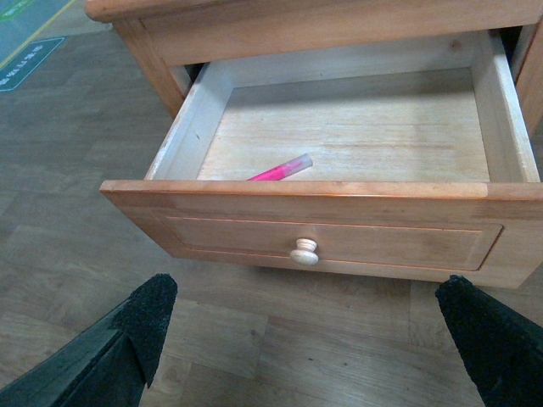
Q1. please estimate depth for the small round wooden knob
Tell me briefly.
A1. The camera is 29.8 centimetres from the small round wooden knob.

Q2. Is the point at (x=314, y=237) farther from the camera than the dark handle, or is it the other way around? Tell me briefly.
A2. No dark handle in view, so I can't say.

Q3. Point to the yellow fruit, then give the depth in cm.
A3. This image doesn't seem to have a yellow fruit in it.

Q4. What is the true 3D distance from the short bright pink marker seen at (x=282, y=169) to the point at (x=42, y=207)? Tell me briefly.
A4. Somewhere around 91.5 centimetres.

